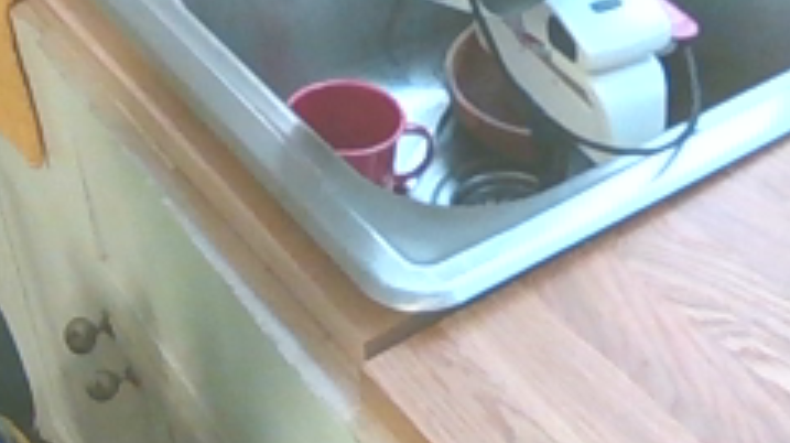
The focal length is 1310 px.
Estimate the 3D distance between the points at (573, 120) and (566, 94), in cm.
1.8
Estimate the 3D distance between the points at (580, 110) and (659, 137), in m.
0.056
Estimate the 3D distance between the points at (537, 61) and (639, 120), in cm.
10.6
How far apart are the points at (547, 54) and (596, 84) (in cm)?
8.6
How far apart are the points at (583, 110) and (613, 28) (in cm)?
7.1
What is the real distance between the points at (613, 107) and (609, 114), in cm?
0.4
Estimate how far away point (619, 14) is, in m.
0.790
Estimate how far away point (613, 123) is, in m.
0.793
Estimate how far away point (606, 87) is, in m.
0.786
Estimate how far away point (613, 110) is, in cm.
78.9
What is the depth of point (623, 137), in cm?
79.9
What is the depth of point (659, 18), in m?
0.793
